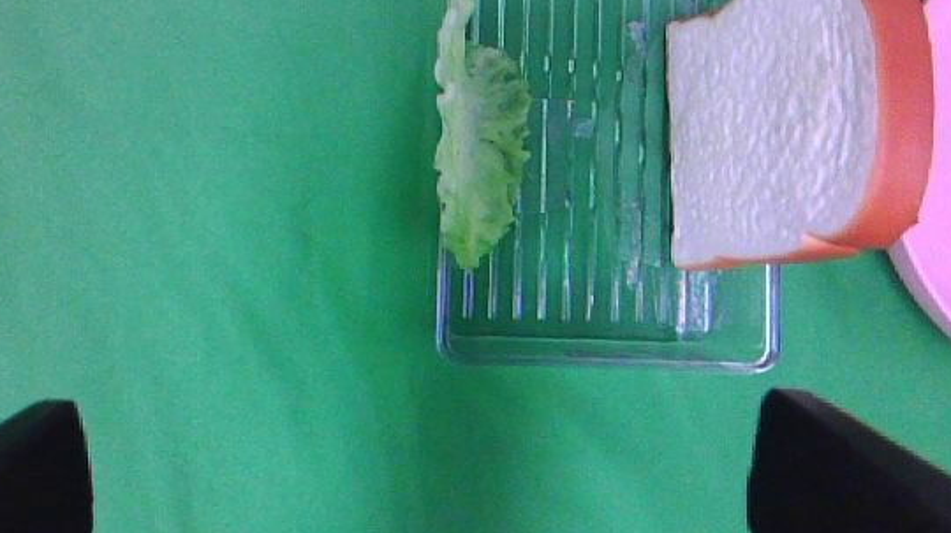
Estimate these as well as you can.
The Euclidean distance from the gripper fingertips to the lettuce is 10.9 in.
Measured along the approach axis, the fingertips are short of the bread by 7.3 in.
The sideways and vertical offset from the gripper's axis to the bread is 5.1 in right and 0.5 in up.
